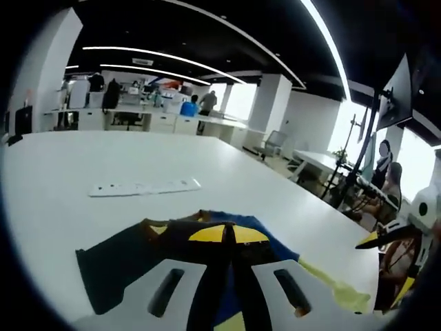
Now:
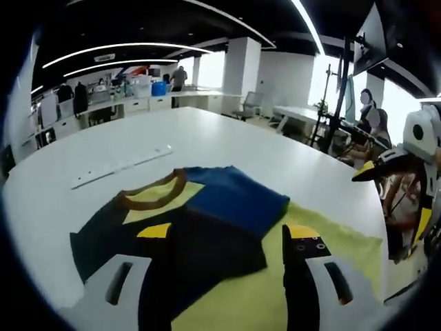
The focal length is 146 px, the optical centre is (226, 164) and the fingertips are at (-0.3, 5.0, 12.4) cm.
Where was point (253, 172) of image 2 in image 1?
[271, 224]
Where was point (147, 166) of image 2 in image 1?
[172, 198]
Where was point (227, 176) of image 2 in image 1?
[247, 226]
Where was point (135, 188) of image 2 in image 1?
[160, 220]
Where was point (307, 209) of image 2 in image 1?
[313, 267]
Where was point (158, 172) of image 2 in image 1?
[183, 207]
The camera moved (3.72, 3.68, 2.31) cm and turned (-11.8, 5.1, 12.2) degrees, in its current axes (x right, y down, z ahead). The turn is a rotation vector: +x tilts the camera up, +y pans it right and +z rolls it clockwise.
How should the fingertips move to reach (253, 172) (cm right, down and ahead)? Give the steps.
In image 1: (271, 224)
Lens distortion: too large to triangulate
Depth ≈ 32.2 cm
Right of the camera = (x - centre x) * depth / focal length = (253 - 226) * 32.2 / 146 = 6.0 cm
Down from the camera = (y - centre y) * depth / focal length = (172 - 164) * 32.2 / 146 = 1.8 cm
Offset = (right, down, depth) - fingertips = (6.0, 1.8, 32.2) - (-0.3, 5.0, 12.4) = (6.3, -3.2, 19.8) cm
Between the fingers? no
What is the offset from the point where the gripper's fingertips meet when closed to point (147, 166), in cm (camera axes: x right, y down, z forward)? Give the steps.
In image 1: (172, 198)
Lens distortion: too large to triangulate
Depth ≈ 29.8 cm
Right of the camera ≈ -18.0 cm
Down from the camera ≈ 0.4 cm
Offset = (right, down, depth) - fingertips = (-18.0, 0.4, 29.8) - (-0.3, 5.0, 12.4) = (-17.7, -4.6, 17.4) cm
Between the fingers? no
